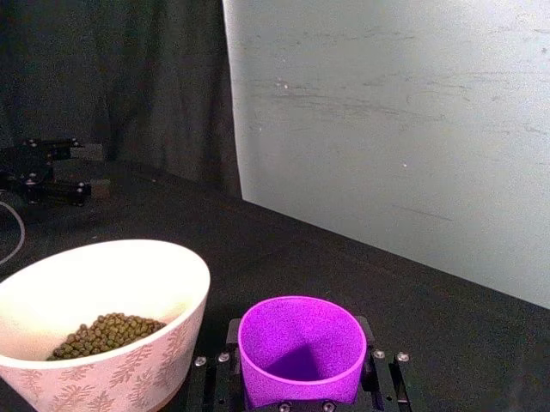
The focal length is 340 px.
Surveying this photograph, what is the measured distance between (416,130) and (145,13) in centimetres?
66.5

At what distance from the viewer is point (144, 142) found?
0.880m

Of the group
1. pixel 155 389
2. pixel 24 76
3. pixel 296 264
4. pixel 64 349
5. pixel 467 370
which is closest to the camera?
pixel 155 389

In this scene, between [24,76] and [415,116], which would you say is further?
[24,76]

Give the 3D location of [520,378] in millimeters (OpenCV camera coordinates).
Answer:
(186, 130, 255)

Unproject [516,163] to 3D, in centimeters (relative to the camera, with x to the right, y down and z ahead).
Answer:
(40.2, -7.2, 55.7)

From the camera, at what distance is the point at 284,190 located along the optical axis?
925mm

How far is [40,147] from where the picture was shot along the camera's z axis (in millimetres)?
361

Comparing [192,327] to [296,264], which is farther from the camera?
[296,264]

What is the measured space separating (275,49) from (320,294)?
673mm

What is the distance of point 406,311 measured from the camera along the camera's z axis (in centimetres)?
32.6

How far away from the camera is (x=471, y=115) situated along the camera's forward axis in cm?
58.1

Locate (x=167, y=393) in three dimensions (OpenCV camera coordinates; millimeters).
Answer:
(-67, 117, 210)

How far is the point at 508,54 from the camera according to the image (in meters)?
0.527

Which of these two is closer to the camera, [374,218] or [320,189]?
[374,218]

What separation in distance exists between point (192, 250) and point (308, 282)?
161 mm

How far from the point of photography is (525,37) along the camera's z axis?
0.509 m

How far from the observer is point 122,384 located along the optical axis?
0.173 meters

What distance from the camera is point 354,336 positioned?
5.75 inches

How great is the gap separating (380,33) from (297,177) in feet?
1.236

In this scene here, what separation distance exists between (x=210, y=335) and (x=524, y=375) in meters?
0.252

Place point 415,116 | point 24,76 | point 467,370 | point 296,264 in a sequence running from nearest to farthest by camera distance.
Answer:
point 467,370 → point 296,264 → point 415,116 → point 24,76

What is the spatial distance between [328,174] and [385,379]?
27.70 inches
